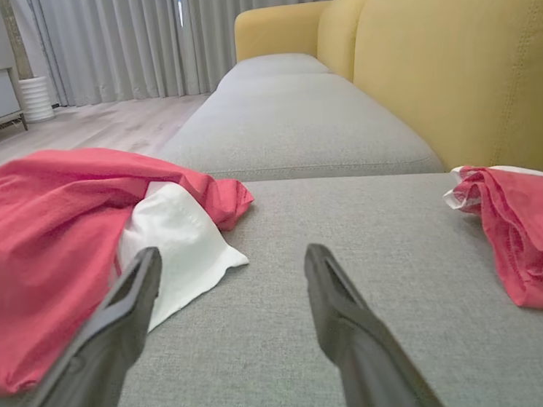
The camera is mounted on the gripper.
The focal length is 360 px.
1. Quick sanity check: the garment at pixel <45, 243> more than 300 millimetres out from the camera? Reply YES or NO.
NO
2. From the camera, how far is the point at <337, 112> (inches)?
33.4 inches
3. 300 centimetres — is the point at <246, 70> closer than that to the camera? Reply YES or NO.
YES
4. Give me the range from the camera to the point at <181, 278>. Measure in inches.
10.2 inches
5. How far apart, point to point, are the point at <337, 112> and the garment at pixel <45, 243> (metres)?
0.726 metres
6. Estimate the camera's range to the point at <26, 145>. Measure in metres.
2.246 metres
